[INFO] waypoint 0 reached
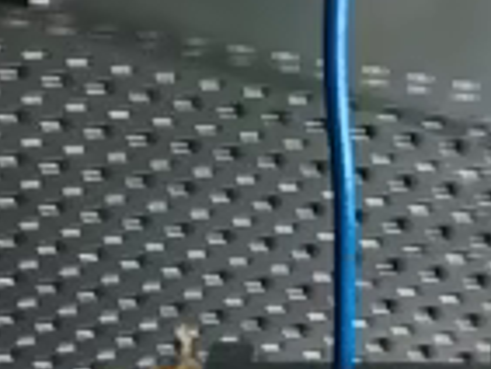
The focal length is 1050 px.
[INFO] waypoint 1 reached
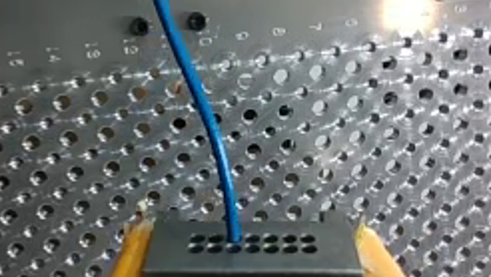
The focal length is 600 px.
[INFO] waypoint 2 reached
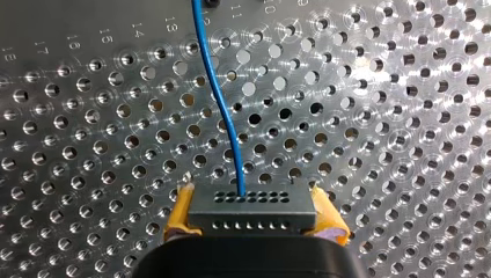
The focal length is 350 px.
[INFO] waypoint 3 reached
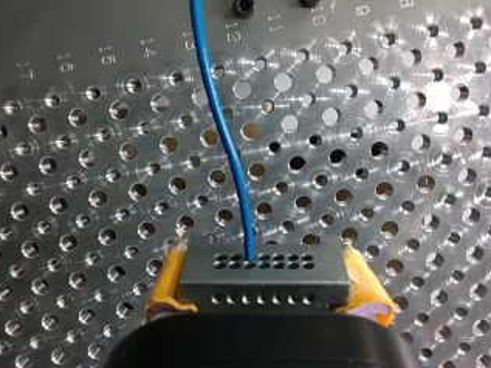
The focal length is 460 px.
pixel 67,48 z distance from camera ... 22 centimetres
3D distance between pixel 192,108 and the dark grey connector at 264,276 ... 13 centimetres
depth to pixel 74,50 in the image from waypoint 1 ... 32 centimetres
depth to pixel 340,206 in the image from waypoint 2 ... 24 centimetres
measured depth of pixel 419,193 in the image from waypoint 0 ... 46 centimetres
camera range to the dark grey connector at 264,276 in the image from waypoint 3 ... 11 centimetres
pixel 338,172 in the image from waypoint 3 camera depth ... 23 centimetres
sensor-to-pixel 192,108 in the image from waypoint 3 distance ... 22 centimetres
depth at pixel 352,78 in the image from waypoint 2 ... 22 centimetres
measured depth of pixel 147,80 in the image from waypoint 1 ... 33 centimetres
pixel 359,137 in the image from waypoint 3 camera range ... 22 centimetres
